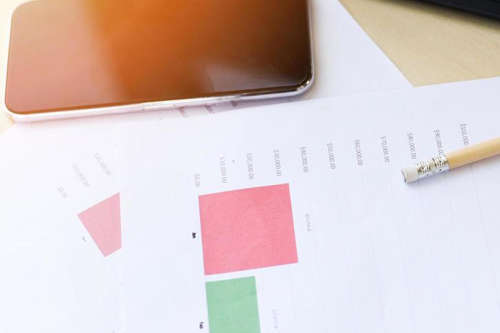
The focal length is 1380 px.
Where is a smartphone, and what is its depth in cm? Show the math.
Pixel: (158, 49)
Endpoints: (8, 67), (310, 31)
Span in the image = √((310 - 8)² + (67 - 31)²) = 304 px
Physical span ≈ 14.9 cm
Distance = focal length · physical span / span in the image = 1380 · 14.9 / 304 = 67.6 cm
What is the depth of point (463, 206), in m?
0.64
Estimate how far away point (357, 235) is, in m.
0.63
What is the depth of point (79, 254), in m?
0.64
